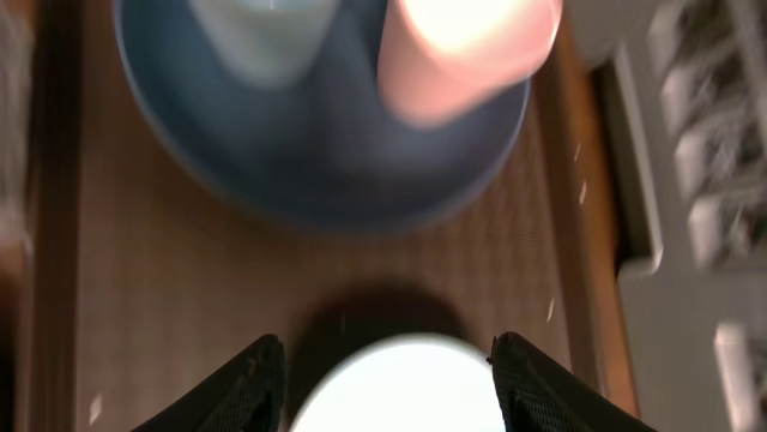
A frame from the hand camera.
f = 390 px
Query: how to center the jaws on the blue plate at pixel (302, 150)? left or right, up or down, how much
(in cm) A rough figure will do. Say it as you would aloud.
Result: Left five centimetres, up one centimetre.
Query: For the hand to aim right at the cup at pixel (464, 47), up or down according to its camera?
Result: Up.
Query: Is the cup at pixel (464, 47) right of the gripper or left of it?
Result: Right.
Query: How much further along its pointing direction must the tool tip go to reach the level of the blue plate at pixel (302, 150)? (in cm) A rough figure will do. Say it as you would aloud.
Result: Fourteen centimetres.
Query: After going 5 centimetres forward, am I still short of the cup at pixel (464, 47)?
Result: Yes.
